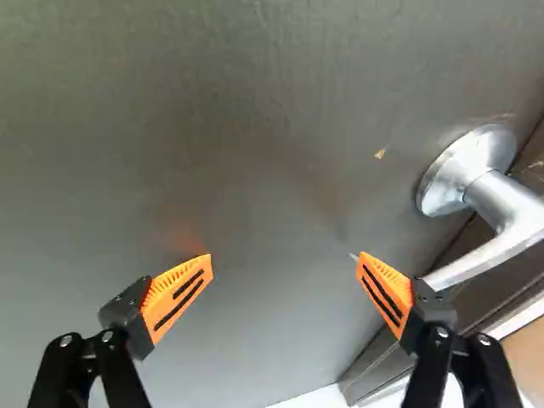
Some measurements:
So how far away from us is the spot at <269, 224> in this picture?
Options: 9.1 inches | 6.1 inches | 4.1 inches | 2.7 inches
6.1 inches
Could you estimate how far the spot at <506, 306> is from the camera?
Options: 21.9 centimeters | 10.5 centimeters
21.9 centimeters
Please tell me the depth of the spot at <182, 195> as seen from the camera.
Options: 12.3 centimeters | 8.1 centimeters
12.3 centimeters
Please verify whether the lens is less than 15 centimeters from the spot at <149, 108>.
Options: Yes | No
Yes
